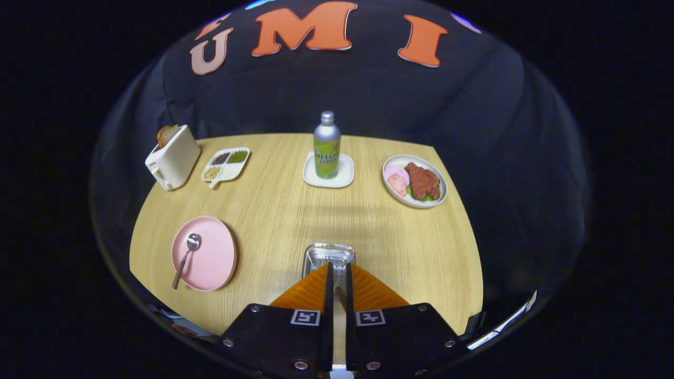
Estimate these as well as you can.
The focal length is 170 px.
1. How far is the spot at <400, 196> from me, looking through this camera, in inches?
15.8 in.
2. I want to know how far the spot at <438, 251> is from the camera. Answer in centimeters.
33.6 cm.
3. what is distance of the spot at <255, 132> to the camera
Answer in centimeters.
70.3 cm.
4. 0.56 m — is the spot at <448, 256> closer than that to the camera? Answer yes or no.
Yes.
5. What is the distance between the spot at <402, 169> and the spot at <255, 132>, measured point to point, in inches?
27.0 in.
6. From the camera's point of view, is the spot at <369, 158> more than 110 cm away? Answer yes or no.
No.
